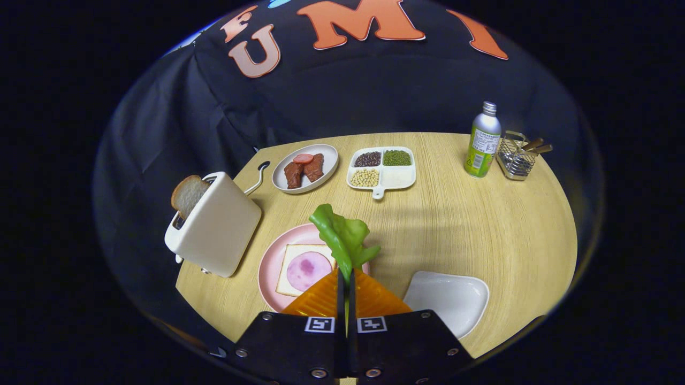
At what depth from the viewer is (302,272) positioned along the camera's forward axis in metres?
0.260

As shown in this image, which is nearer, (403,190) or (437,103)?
(403,190)

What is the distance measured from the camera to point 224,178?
295 mm

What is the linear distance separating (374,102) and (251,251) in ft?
2.132

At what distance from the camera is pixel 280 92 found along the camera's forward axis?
59.3 centimetres

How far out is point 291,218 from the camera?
0.393m

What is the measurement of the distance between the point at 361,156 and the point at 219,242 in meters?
0.424

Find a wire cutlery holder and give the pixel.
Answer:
(516,156)

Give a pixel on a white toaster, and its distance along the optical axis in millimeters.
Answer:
(217,230), 272 millimeters

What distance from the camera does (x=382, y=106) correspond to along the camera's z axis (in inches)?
21.13

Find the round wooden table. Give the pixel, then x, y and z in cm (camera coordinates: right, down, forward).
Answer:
(481, 235), at (23.4, 7.3, 23.9)

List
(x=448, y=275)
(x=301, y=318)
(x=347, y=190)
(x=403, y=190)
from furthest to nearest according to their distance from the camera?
(x=347, y=190) → (x=403, y=190) → (x=448, y=275) → (x=301, y=318)

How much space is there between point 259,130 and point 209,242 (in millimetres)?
871

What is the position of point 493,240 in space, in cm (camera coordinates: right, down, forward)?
(25.4, 8.2, 22.3)

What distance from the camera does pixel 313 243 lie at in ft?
1.039

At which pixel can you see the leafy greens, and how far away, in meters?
(342,235), 0.155 meters

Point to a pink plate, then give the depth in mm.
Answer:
[271,262], 297 mm

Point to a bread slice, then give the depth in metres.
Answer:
(284, 282), 0.253 metres

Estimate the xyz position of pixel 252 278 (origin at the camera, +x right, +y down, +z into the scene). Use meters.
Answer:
(-0.206, 0.196, 0.301)

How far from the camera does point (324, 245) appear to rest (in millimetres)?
292

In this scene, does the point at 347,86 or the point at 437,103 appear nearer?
the point at 437,103

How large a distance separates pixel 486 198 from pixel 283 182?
522 mm

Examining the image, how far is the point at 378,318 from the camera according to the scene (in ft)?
0.213
